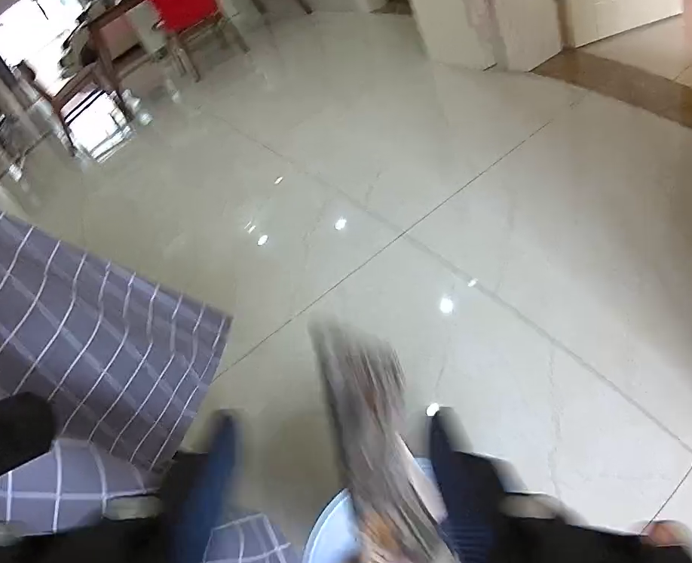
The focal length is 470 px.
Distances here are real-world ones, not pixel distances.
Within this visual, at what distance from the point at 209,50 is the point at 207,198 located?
229.4 cm

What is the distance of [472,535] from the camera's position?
7.9cm

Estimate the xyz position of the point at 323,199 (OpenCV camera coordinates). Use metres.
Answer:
(-0.061, -0.227, 1.275)

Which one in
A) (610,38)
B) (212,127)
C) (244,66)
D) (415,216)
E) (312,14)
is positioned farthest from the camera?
(312,14)

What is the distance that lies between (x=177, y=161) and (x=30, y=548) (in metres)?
1.99

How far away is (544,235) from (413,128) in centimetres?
61.8

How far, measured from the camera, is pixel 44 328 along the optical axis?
32.2cm

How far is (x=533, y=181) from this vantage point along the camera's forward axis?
1.05m

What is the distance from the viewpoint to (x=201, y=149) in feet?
6.05

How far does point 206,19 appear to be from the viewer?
2474mm

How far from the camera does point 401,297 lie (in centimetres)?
95.4

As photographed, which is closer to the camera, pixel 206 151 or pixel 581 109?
pixel 581 109

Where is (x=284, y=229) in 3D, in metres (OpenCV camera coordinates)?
(-0.165, -0.140, 1.246)

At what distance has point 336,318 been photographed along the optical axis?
3.195ft

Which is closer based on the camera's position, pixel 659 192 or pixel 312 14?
pixel 659 192

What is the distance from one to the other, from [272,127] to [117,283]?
1404 millimetres

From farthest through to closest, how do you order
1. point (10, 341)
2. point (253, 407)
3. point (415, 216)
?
point (415, 216) > point (253, 407) > point (10, 341)

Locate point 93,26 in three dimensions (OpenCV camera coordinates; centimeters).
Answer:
(-155.3, -160.7, 226.6)

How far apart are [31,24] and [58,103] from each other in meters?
2.12

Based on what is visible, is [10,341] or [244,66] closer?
[10,341]

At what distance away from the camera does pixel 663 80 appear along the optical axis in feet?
3.83

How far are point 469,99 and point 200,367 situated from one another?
1252mm

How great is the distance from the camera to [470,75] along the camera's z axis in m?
1.51
